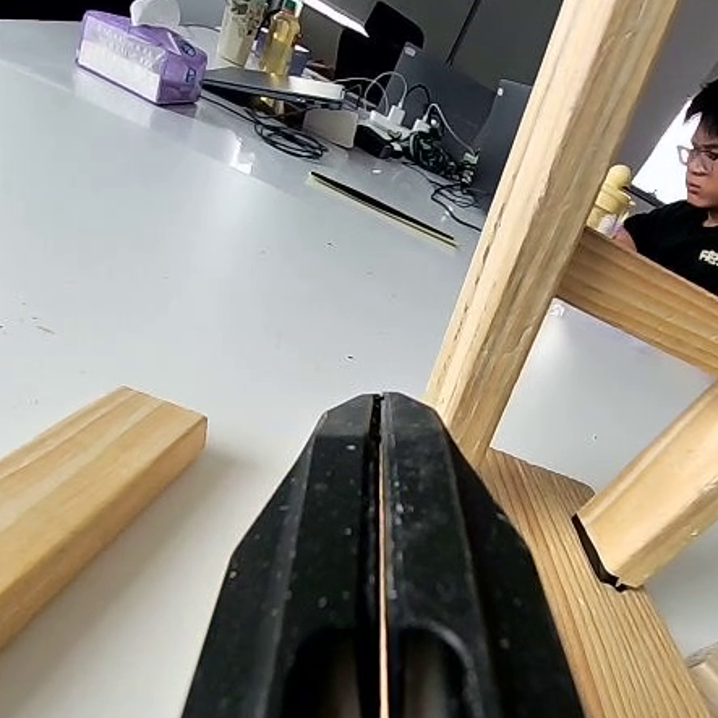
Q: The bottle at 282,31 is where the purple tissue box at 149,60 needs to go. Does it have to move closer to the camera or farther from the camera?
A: Farther.
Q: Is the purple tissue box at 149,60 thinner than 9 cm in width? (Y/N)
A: Y.
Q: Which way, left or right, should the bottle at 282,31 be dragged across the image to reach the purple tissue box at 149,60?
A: Left.
